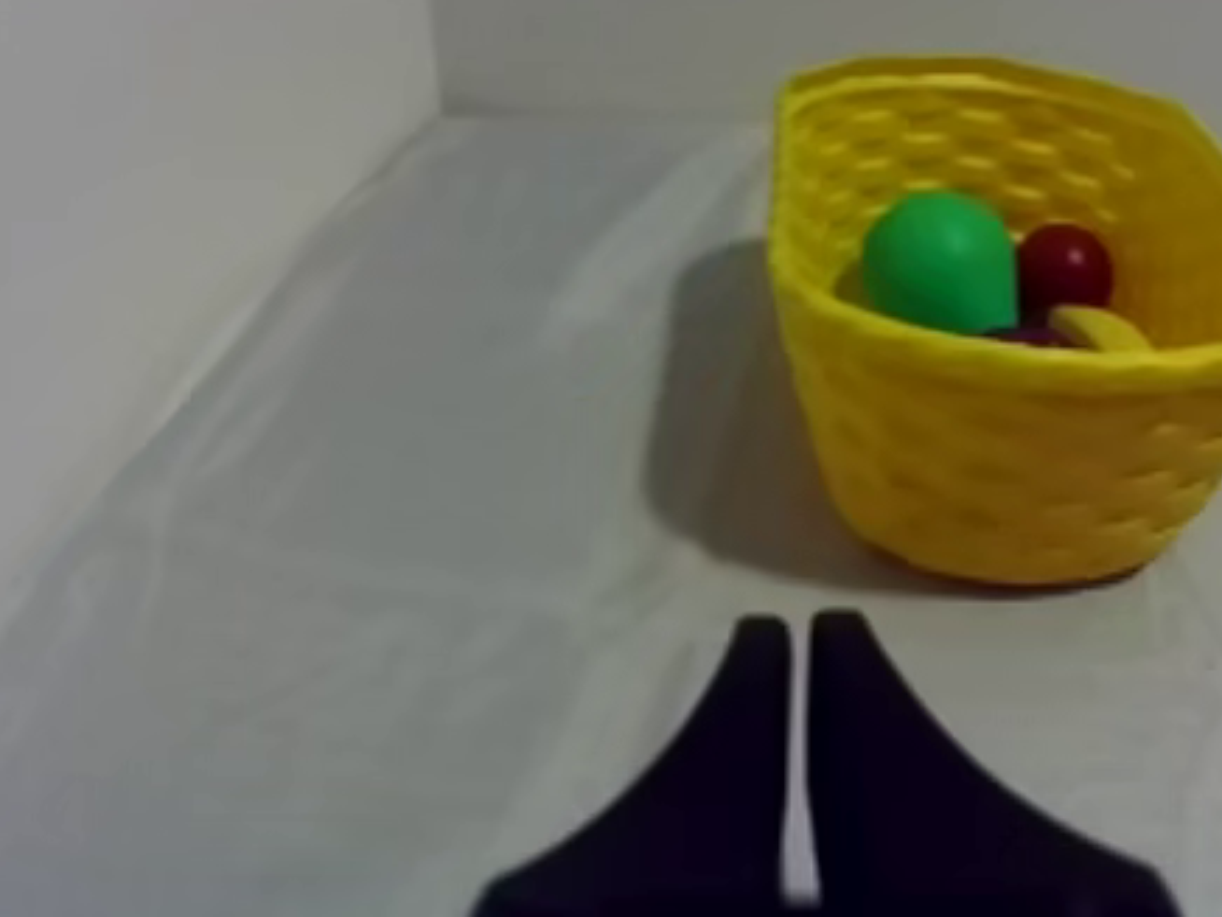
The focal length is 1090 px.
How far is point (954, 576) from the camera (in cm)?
36.5
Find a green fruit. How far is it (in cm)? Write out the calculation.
Pixel: (940, 245)
Endpoints: (864, 262), (1015, 262)
Span in the image = 1015 − 864 = 151 px
Real span ≈ 6.4 cm
Depth = focal length × real span / span in the image = 1090 × 6.4 / 151 = 46.2 cm
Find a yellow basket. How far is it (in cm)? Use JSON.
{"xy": [1024, 461], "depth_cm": 32.0}
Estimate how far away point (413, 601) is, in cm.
37.3
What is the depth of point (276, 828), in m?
0.29
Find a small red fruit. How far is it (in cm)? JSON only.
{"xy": [1063, 267], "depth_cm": 47.9}
